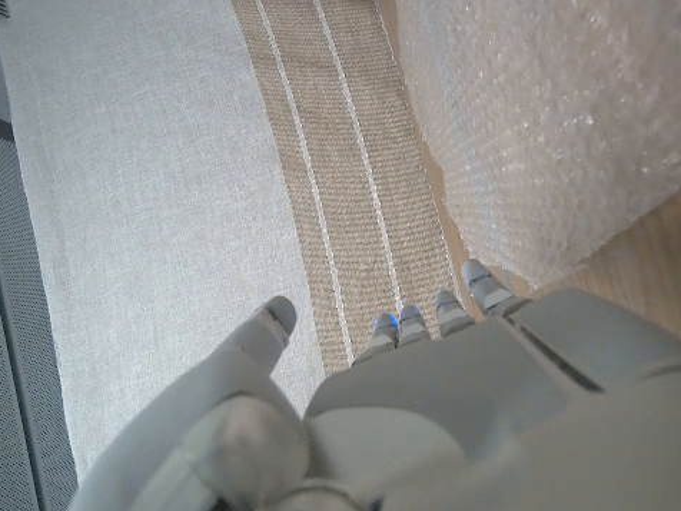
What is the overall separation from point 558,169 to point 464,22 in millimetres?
136

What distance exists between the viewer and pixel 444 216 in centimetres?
51.4

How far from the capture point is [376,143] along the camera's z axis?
1.973ft

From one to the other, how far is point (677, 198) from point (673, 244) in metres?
0.015

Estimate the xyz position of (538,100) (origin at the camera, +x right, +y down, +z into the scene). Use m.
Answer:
(0.103, -0.074, 0.156)

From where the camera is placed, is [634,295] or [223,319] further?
[223,319]

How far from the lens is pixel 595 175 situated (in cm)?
12.6

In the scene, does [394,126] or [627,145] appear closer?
[627,145]

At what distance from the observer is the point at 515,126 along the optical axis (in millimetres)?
189

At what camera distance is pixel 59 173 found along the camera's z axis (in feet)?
2.411

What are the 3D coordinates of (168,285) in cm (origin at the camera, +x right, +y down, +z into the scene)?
(-33.4, 5.5, 66.8)

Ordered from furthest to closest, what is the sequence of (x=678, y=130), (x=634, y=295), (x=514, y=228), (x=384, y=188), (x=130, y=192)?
(x=130, y=192) → (x=384, y=188) → (x=514, y=228) → (x=634, y=295) → (x=678, y=130)

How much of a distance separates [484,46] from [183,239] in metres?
0.622

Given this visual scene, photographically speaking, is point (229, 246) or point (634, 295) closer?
point (634, 295)

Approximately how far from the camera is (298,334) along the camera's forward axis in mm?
606

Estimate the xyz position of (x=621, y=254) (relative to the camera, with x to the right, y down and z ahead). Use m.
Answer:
(0.120, -0.001, 0.122)

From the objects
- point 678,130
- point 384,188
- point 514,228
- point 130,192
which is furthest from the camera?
point 130,192

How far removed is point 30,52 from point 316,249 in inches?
29.10

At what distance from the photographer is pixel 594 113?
4.67 inches

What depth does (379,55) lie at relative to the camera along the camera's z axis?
613 mm

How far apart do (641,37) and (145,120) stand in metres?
0.807

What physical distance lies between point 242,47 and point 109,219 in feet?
1.368

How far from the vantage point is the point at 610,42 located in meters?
0.103
